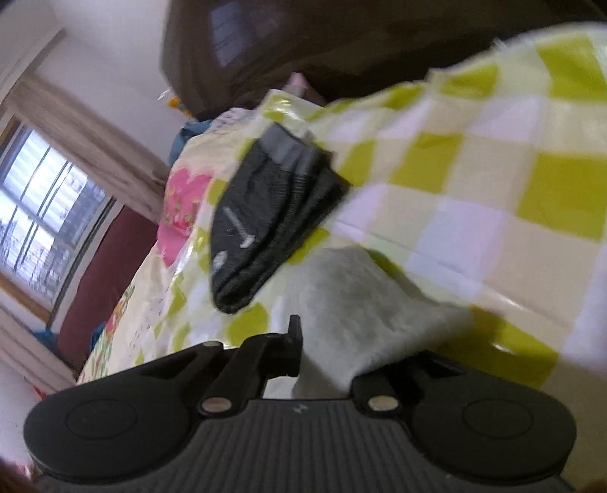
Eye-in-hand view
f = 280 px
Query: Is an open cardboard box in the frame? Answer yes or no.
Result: No
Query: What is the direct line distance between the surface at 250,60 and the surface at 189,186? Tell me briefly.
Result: Approximately 364 millimeters.
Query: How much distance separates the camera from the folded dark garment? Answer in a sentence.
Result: The folded dark garment sits about 319 millimeters away.
